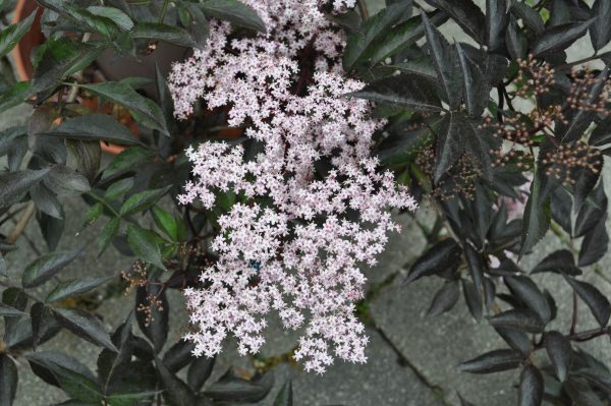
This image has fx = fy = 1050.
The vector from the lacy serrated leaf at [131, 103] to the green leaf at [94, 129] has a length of 0.056 m.
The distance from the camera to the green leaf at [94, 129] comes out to 0.959 m.
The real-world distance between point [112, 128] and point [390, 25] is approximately 0.279 m.
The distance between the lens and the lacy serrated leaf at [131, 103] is 0.926 m.
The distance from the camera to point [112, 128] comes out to 0.969 m.
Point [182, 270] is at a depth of 1.075 m.
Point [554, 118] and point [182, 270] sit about 0.402 m from each other.
